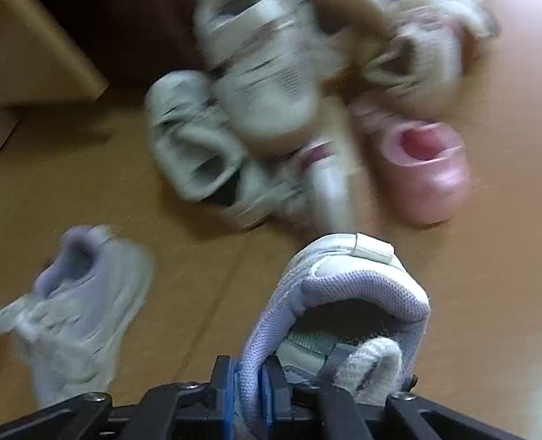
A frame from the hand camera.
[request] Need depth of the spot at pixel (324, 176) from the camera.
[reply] I'd say 11 in.
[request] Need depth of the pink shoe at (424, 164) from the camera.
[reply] I'd say 11 in.
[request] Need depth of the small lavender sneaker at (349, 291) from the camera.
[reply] I'd say 5 in.
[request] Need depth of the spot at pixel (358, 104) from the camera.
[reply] I'd say 13 in.
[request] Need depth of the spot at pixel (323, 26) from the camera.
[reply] I'd say 13 in.
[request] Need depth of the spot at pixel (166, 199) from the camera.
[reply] I'd say 16 in.
